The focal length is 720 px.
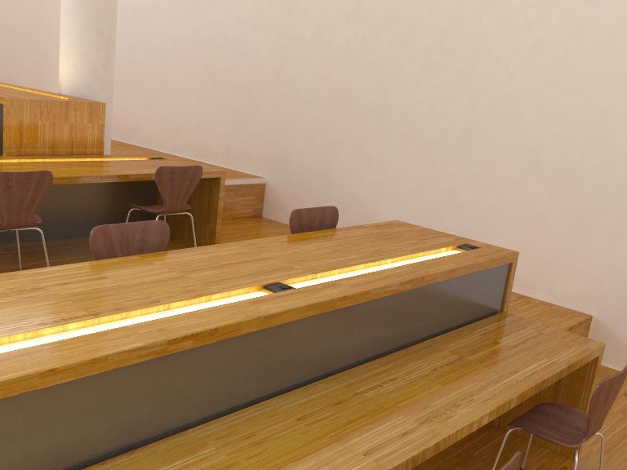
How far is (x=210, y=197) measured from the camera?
5395mm

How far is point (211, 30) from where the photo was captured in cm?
708

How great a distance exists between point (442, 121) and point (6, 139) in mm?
3126

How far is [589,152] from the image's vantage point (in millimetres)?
4864

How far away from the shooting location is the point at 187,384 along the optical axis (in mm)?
2129

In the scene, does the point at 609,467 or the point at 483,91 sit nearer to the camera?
the point at 609,467

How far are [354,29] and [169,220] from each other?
85.4 inches

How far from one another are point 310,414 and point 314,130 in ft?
14.1

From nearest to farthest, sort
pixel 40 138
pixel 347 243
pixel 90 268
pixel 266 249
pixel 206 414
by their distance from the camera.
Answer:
pixel 206 414 → pixel 90 268 → pixel 266 249 → pixel 347 243 → pixel 40 138

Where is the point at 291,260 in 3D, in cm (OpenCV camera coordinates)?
(-9, 11, 302)

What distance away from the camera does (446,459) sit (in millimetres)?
3385

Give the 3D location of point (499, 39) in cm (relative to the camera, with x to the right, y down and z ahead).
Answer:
(131, -138, 520)

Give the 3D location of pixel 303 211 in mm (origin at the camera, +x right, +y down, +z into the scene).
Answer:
(-53, -118, 3703)

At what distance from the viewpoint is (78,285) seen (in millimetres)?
2369

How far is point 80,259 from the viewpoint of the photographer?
477cm

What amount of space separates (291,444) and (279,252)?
1.13 m

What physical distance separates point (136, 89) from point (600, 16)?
4943 millimetres

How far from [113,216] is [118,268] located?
3037 millimetres

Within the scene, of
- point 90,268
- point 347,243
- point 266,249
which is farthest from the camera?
point 347,243

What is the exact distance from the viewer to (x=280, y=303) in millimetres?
2437

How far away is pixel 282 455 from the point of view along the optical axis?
6.80 ft

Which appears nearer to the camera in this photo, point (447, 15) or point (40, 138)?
point (40, 138)

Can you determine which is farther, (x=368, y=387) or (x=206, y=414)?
(x=368, y=387)
